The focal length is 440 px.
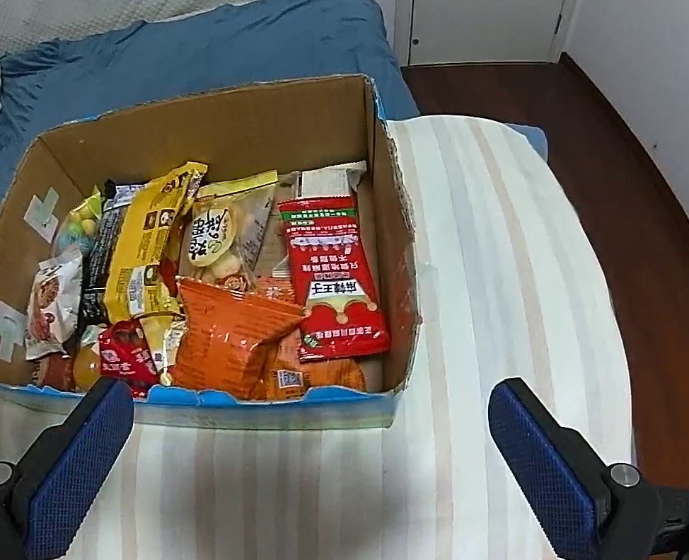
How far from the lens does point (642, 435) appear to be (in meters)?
0.99

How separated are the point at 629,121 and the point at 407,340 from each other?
1866 mm

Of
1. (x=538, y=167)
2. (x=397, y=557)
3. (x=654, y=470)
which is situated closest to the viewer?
(x=397, y=557)

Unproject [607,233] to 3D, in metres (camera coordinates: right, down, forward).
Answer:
(0.920, -0.144, 1.325)

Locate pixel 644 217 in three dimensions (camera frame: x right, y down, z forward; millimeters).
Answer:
(1141, -208, 1360)

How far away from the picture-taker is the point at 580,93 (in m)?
1.70

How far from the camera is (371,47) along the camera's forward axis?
3.427 ft

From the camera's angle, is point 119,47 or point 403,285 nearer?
point 403,285

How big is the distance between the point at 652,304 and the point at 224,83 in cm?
145.8

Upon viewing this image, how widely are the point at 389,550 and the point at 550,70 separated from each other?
84.69 inches

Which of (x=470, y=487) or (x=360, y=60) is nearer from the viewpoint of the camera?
(x=470, y=487)

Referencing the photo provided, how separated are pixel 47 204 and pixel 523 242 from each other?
0.45m

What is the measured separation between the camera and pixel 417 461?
0.29 meters

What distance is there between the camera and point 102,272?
0.33 m

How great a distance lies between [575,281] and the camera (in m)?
0.35

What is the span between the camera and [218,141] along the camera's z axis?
35.6 cm

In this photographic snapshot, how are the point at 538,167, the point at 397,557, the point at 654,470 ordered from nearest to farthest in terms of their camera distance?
1. the point at 397,557
2. the point at 538,167
3. the point at 654,470

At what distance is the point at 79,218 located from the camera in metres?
0.35

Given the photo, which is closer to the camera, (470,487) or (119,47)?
(470,487)

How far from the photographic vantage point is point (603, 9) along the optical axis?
136.1 cm

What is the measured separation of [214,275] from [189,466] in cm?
14.8

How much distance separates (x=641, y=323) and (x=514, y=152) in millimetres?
1092

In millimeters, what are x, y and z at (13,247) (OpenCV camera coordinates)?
(-281, -23, 296)
